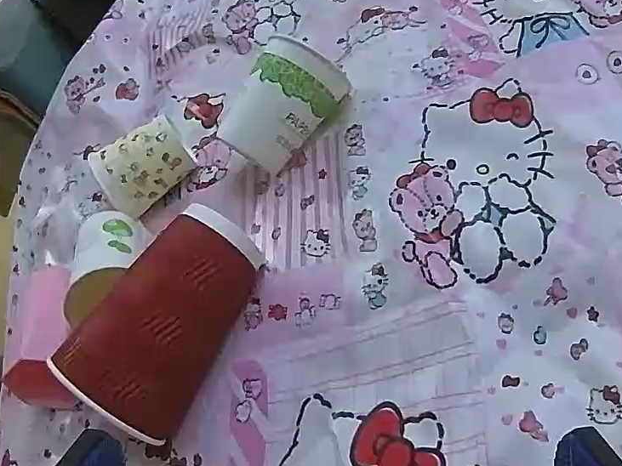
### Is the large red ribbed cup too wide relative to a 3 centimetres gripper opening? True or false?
true

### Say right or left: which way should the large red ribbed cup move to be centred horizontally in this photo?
right

